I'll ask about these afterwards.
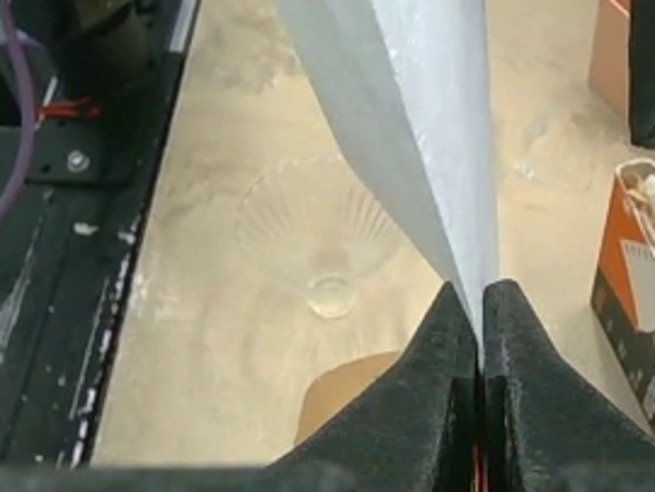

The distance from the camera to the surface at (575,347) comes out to 22.1 in.
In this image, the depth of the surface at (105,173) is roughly 26.2 in.
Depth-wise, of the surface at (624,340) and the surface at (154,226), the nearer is the surface at (624,340).
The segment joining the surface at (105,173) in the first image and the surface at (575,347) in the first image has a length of 13.0 in.
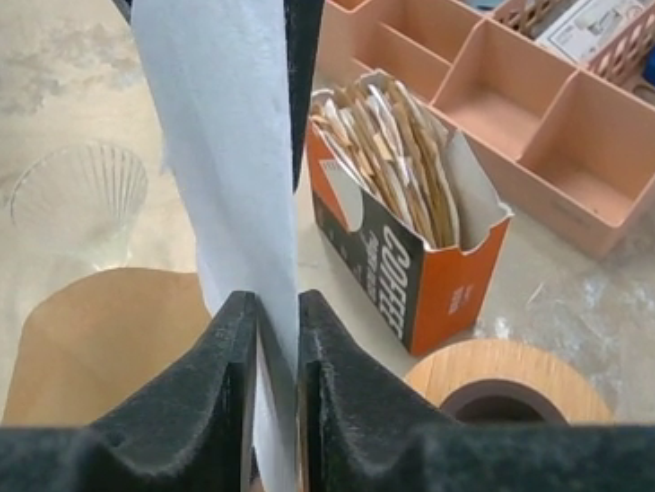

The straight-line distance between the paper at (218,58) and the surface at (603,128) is 17.4 in.
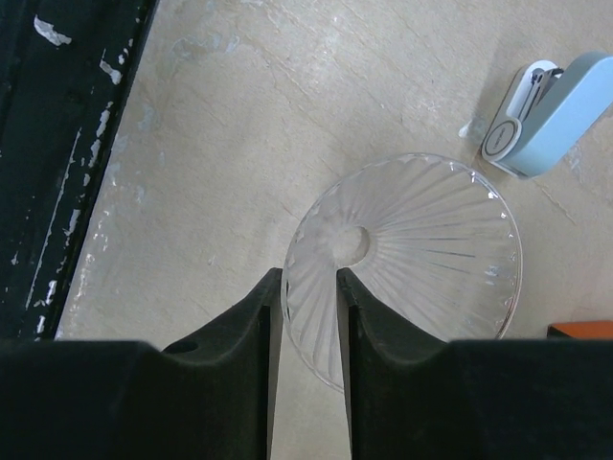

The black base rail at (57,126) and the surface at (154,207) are 2.2 in apart.
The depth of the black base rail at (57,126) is 6.9 in.
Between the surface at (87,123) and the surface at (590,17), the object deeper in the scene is the surface at (590,17).
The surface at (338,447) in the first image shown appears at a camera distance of 3.3 in.
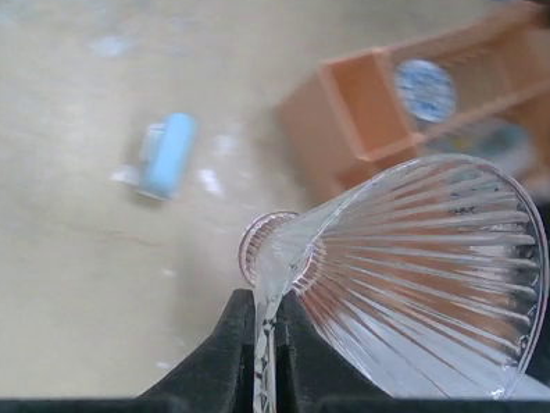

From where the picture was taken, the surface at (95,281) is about 16.1 in away.
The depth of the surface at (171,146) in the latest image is 16.2 in.
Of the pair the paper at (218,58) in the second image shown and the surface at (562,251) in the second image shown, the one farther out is the surface at (562,251) in the second image shown.
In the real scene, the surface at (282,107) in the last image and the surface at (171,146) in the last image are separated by 5.1 in, point to point.
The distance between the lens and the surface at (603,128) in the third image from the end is 20.1 in.
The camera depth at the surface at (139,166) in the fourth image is 17.5 in.
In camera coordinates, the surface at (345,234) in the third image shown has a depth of 8.1 in.
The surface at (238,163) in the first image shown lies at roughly 26.5 in from the camera.
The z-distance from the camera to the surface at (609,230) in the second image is 19.1 in.
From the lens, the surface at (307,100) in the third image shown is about 7.8 in away.
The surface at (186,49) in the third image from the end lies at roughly 5.2 in from the camera.
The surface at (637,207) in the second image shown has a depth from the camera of 19.2 in.
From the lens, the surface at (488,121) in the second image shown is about 21.8 in away.
